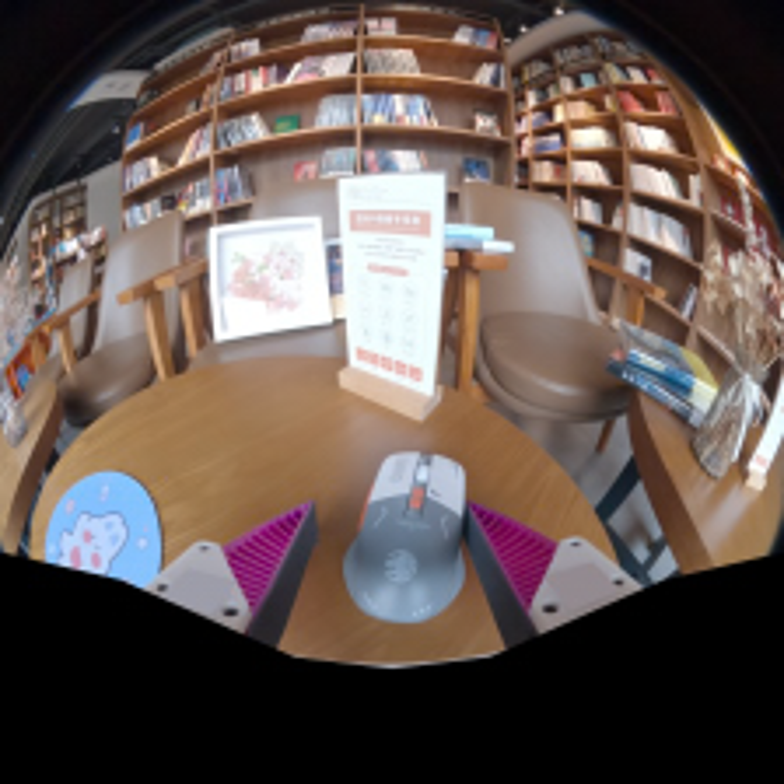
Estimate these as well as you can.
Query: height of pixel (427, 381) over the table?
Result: 1.3in
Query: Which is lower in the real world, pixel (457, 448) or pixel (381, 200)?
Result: pixel (457, 448)
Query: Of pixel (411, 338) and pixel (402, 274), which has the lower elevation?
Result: pixel (411, 338)
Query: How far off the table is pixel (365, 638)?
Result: 0.0in
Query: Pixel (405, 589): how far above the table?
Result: 1.4in
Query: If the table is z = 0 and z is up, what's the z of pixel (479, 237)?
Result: 5.2in
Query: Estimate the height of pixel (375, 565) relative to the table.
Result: 1.8in
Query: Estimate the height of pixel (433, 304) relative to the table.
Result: 4.3in
